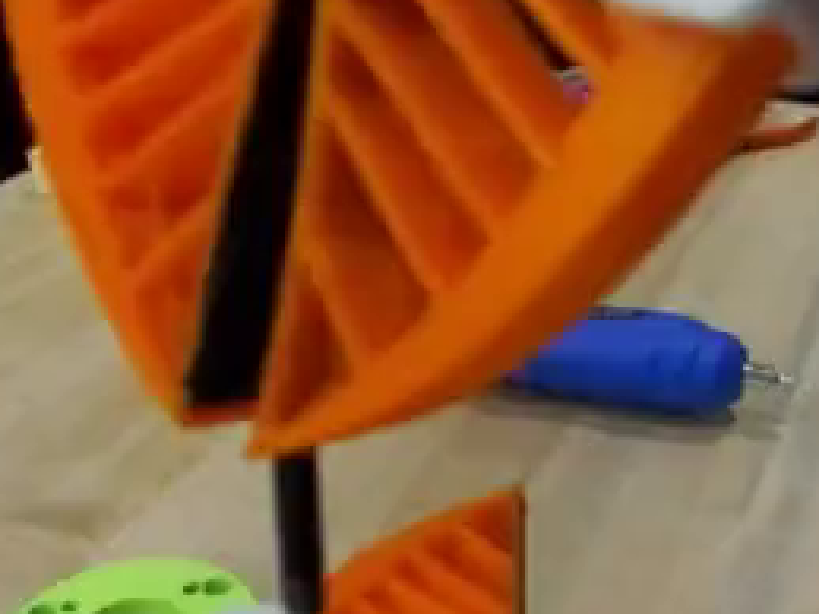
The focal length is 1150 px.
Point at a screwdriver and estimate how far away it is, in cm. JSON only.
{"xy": [643, 359], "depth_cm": 51.2}
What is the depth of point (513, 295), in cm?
11.6
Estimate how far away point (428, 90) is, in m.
0.119
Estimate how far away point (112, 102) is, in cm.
13.3
